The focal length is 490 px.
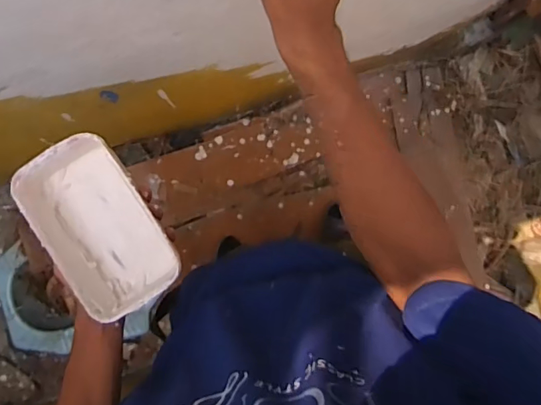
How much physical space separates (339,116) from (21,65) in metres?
0.481

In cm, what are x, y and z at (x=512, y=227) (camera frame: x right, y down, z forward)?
(75.9, 7.5, 158.8)

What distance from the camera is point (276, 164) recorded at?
4.964 ft

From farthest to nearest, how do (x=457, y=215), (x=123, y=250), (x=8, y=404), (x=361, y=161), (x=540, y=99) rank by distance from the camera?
1. (x=540, y=99)
2. (x=457, y=215)
3. (x=8, y=404)
4. (x=123, y=250)
5. (x=361, y=161)

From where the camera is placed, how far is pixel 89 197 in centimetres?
57.2

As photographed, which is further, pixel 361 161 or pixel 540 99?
pixel 540 99

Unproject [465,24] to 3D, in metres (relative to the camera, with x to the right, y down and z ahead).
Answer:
(0.519, -0.473, 1.314)

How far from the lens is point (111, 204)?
57.5cm

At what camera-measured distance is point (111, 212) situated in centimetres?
57.6

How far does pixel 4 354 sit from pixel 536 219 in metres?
1.669

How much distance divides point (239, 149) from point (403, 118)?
1.750ft

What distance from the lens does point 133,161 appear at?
136.2cm

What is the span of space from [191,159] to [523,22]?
1.195 metres

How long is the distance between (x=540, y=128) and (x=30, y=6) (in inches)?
66.43

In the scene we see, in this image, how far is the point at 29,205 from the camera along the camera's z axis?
20.21 inches

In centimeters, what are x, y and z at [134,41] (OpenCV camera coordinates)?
(-19.4, -22.9, 68.3)

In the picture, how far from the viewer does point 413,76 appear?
1.571 metres

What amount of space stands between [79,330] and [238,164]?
96.1cm

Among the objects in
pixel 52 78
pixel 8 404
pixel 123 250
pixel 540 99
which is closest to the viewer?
pixel 123 250

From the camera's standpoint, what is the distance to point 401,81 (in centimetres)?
157.4

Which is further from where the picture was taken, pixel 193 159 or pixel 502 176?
pixel 502 176

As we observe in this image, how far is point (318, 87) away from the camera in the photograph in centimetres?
37.6
